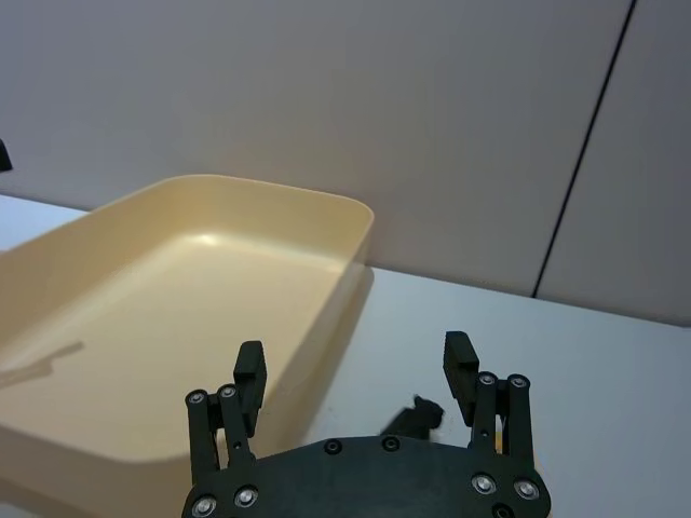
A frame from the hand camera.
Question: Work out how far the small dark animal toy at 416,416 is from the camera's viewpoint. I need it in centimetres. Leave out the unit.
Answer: 26.3

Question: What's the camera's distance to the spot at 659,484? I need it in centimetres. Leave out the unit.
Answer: 28.6

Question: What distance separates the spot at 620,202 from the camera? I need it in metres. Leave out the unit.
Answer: 0.420

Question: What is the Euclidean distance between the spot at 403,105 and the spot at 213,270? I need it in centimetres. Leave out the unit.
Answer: 26.9

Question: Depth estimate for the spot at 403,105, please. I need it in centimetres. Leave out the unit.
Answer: 42.4

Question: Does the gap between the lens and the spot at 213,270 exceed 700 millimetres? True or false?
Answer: False.

